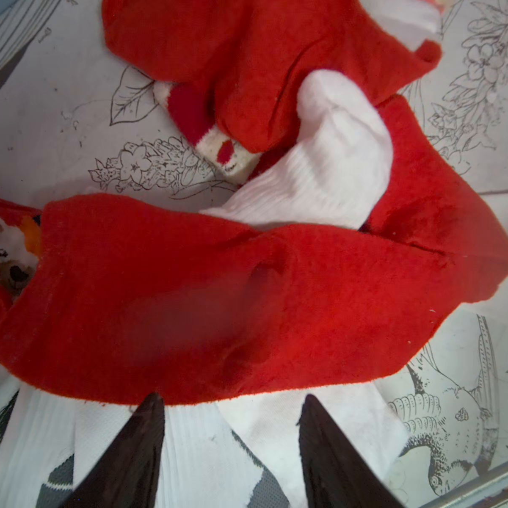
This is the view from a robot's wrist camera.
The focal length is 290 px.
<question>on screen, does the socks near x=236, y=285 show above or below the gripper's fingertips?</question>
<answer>Above</answer>
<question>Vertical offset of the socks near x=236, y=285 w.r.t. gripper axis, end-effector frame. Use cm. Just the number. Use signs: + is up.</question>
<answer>2.1</answer>
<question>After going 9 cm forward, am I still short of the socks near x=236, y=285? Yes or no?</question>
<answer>No</answer>
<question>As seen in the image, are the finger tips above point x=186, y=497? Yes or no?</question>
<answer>Yes</answer>
